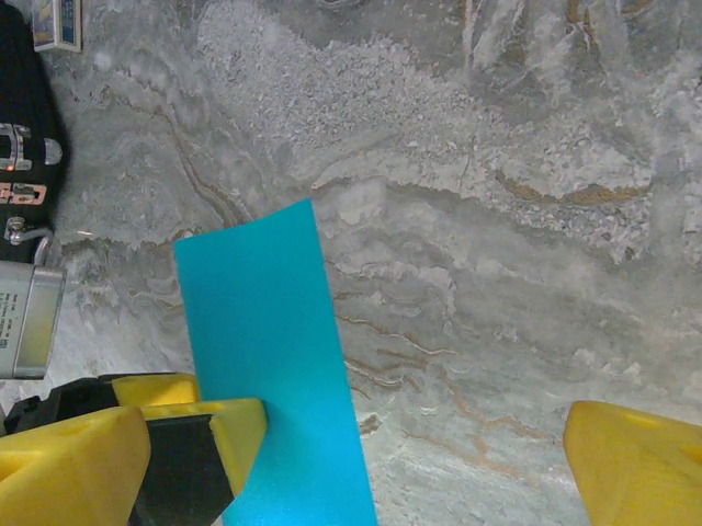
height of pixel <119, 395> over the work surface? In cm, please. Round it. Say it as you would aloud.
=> five centimetres
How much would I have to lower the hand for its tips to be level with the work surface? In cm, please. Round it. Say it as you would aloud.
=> six centimetres
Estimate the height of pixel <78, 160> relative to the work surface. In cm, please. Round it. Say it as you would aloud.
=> zero centimetres
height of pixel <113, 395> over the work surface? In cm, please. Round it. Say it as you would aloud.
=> five centimetres
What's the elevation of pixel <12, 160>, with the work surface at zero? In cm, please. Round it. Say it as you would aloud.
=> four centimetres
